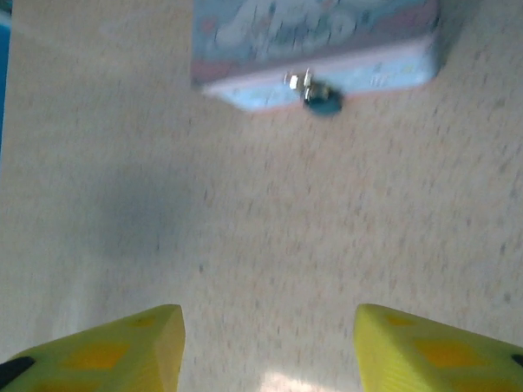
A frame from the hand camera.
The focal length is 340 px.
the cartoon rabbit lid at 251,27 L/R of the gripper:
Left
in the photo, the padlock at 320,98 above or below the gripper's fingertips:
Above
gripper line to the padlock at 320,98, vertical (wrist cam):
Up 1 inch
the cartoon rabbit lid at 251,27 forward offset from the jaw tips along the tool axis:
8 inches
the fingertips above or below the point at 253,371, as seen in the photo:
Above
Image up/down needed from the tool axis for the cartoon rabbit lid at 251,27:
Up
